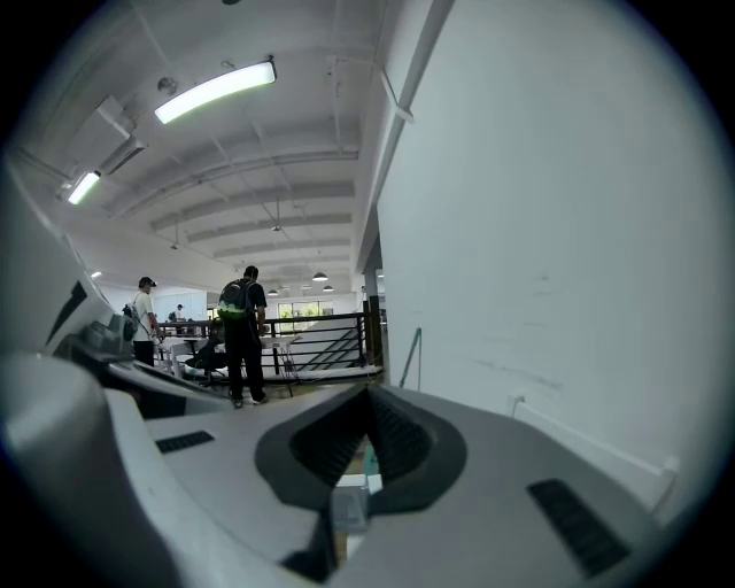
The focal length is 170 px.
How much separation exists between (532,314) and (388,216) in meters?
1.210

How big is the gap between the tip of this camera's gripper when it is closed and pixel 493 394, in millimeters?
464

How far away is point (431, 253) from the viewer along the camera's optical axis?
0.688 meters

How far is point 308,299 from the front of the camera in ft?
15.345

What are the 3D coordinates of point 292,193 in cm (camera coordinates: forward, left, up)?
(292.3, 150.5, 200.1)

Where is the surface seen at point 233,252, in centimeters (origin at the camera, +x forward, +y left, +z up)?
(440.0, 412.3, 135.0)

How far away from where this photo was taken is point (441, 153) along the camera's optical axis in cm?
50.6

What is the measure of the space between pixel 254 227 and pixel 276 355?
3420mm

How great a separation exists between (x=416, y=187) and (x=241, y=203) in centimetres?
370.6

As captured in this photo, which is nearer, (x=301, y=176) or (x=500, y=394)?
(x=500, y=394)

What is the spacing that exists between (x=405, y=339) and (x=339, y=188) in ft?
10.542

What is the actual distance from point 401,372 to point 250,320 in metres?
1.715

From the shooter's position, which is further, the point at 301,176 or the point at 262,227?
the point at 262,227

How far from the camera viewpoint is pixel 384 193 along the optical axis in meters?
1.352

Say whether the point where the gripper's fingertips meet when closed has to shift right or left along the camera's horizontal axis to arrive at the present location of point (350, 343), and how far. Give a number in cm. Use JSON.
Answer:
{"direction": "left", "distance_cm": 29.1}

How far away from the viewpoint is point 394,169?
3.344ft

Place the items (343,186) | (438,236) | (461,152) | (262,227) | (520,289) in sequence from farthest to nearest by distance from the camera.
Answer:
(262,227) → (343,186) → (438,236) → (461,152) → (520,289)

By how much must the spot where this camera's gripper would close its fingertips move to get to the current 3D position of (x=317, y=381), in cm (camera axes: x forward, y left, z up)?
(220.9, 75.1, -118.1)

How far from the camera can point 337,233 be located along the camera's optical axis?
464.5cm

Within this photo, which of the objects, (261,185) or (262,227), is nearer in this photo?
(261,185)

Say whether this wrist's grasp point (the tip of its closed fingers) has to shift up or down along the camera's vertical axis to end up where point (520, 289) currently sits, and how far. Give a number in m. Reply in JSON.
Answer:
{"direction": "up", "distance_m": 0.067}

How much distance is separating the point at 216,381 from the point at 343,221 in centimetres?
413.3

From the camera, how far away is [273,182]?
2.608 meters

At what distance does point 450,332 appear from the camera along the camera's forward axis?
577 millimetres

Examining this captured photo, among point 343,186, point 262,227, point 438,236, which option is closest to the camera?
point 438,236

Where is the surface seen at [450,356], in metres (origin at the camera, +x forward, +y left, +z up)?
(0.576, -0.291, -0.216)

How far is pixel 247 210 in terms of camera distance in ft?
10.666
